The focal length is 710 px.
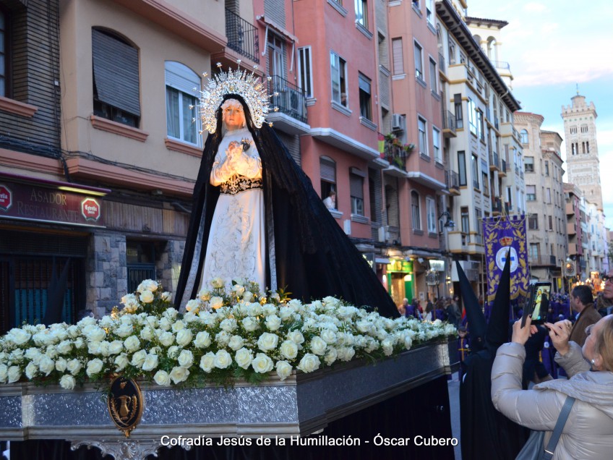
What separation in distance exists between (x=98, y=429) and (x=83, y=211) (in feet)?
28.0

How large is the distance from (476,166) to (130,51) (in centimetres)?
2663

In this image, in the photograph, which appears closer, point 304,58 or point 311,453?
point 311,453

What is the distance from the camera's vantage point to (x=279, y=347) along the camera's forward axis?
3352 mm

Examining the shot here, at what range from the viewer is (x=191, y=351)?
339 cm

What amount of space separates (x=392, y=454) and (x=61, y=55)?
373 inches

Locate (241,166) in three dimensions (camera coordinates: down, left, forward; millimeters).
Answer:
(-474, 490, 5316)

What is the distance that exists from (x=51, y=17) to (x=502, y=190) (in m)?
37.5

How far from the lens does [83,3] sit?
11.9 meters

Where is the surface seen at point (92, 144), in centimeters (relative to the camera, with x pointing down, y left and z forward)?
(-143, 356, 1181)

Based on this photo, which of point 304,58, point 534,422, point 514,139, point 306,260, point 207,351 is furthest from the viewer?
point 514,139

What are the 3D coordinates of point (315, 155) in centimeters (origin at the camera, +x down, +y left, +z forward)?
(-212, -26, 2022)

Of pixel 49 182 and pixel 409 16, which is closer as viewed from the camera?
pixel 49 182

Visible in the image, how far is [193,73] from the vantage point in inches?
588

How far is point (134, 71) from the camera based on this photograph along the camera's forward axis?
1322 cm

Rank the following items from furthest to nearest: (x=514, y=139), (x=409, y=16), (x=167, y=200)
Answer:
(x=514, y=139), (x=409, y=16), (x=167, y=200)

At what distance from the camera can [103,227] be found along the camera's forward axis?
12.1 meters

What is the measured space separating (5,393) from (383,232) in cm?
2163

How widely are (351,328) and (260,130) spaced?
2.11 m

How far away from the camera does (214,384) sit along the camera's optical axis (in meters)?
3.32

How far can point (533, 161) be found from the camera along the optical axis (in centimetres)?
6041

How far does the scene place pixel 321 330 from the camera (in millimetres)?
3507

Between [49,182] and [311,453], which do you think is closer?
[311,453]
